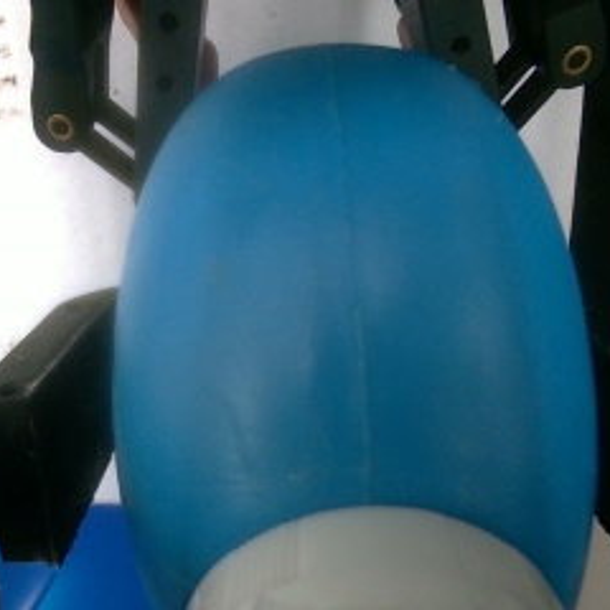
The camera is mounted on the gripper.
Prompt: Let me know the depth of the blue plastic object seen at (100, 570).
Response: roughly 0.253 metres

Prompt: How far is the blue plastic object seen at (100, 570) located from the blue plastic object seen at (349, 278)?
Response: roughly 0.231 metres

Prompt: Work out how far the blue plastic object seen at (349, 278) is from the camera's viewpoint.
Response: roughly 0.081 metres

